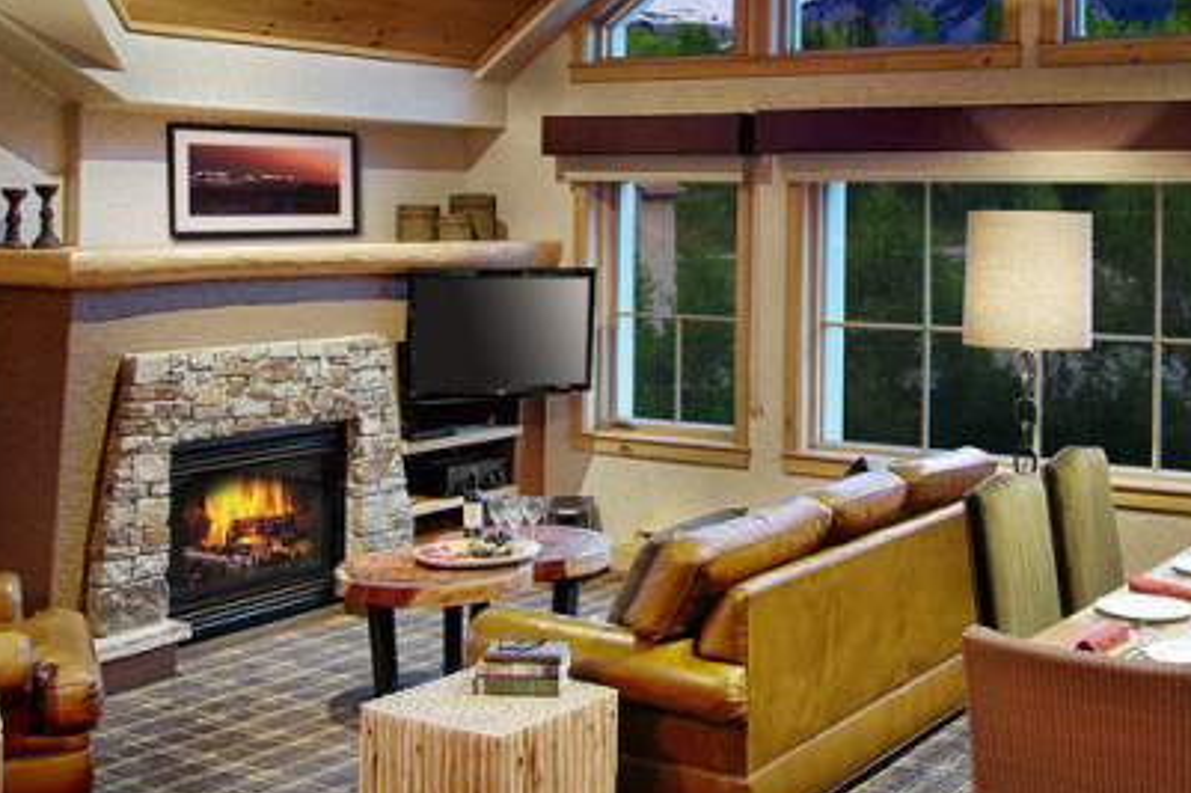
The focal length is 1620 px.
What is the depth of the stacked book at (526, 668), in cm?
431.6
